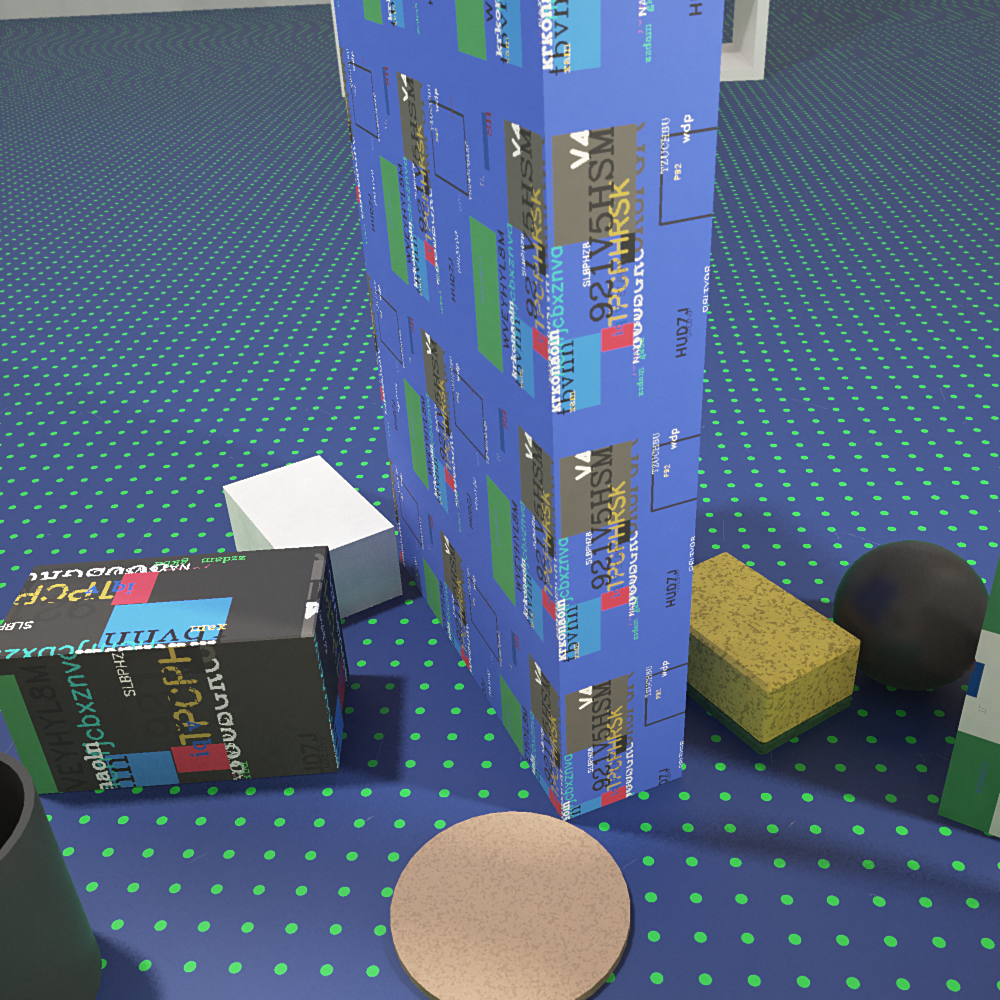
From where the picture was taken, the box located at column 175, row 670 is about 16.5 inches away.
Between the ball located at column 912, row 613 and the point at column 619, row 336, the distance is 8.0 inches.
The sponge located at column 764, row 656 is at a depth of 17.5 inches.
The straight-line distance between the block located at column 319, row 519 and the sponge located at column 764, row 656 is 9.3 inches.
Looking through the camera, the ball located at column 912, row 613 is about 17.3 inches away.
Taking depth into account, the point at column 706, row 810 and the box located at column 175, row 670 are 8.7 inches apart.
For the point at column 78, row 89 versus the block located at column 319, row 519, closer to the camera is the block located at column 319, row 519.
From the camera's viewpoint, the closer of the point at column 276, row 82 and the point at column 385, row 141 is the point at column 385, row 141.
